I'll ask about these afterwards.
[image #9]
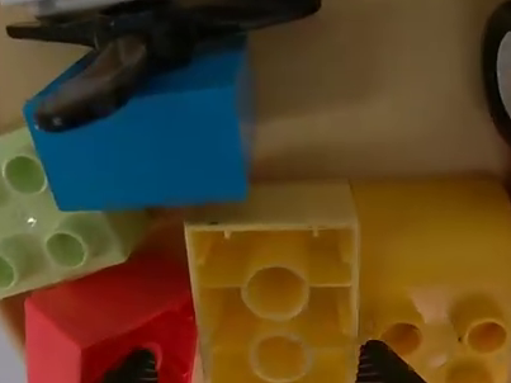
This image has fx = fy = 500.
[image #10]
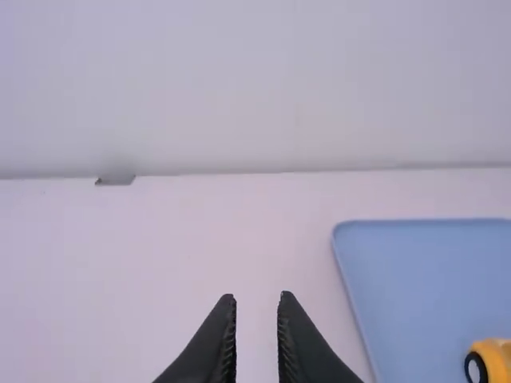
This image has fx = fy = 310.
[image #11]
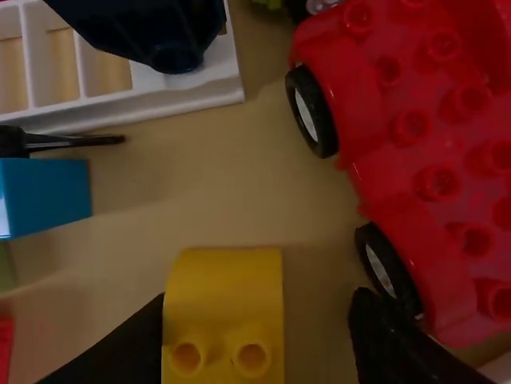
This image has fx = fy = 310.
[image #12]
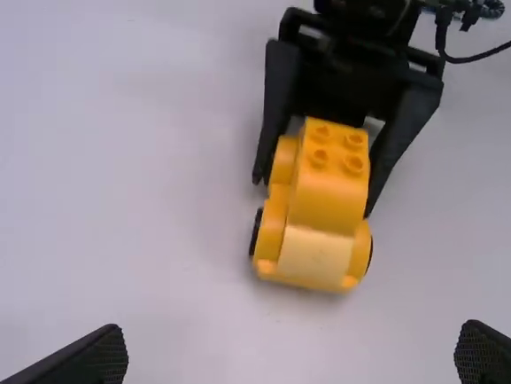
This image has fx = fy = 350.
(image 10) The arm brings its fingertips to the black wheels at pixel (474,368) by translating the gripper 7.0 inches to the right, 6.6 inches down and 3.9 inches forward.
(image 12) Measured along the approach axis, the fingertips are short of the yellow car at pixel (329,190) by 2.8 inches.
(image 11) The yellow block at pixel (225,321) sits 0.8 inches from the gripper's fingertips.
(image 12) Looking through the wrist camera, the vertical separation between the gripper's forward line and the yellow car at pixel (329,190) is 0.6 inches up.
